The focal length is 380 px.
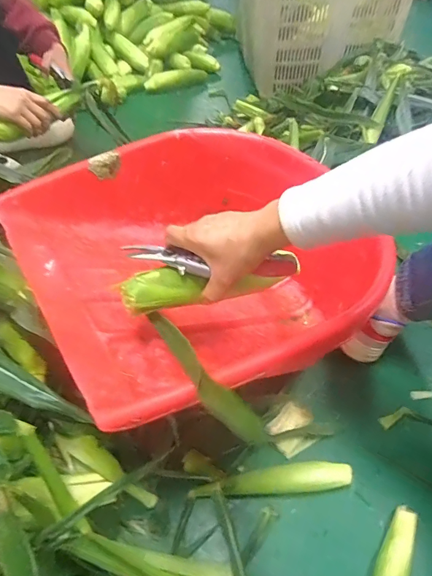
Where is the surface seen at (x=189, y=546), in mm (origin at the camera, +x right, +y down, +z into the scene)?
(-34, 322, 448)

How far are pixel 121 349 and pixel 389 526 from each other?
0.398 m

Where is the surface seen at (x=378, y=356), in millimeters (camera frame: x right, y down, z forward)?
(259, 111, 601)

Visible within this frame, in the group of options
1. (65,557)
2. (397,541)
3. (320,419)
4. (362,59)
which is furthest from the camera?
(362,59)

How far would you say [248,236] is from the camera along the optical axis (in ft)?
1.248

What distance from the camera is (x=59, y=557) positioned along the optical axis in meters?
0.389

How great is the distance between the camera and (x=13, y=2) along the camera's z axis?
1042 millimetres

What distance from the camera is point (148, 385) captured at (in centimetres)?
40.6

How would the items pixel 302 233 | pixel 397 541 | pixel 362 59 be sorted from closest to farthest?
pixel 302 233, pixel 397 541, pixel 362 59

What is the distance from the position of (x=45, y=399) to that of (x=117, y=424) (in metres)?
0.126

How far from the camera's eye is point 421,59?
1.098m

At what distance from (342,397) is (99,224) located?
48.8 cm

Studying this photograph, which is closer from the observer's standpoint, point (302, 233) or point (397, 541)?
point (302, 233)

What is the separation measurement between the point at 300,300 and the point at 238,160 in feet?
0.906

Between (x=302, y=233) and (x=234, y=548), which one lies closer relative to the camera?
(x=302, y=233)

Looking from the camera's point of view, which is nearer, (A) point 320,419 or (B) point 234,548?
(B) point 234,548

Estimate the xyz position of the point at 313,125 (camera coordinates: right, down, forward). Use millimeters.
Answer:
(246, -406, 1000)

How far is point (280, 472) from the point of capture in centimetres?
48.6

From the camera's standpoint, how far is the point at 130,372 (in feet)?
1.338

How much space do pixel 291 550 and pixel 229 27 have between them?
1.993 metres

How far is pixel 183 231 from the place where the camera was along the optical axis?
16.27 inches

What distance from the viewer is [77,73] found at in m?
1.428

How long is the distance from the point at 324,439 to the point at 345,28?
47.44 inches
